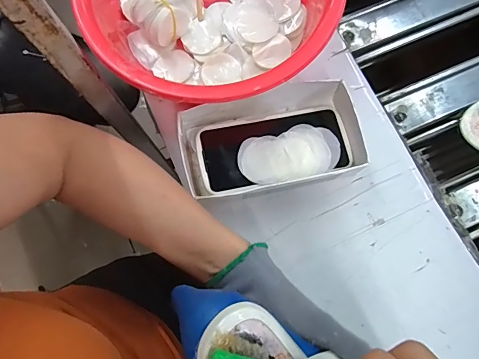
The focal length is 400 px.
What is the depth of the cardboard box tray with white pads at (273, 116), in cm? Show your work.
Edge pixels: (182, 159), (358, 120)
Real span ≈ 20.1 cm
Apparent span = √((358 - 182)² + (159 - 120)²) = 180 px
Depth = focal length × real span / apparent span = 400 × 20.1 / 180 = 44.7 cm
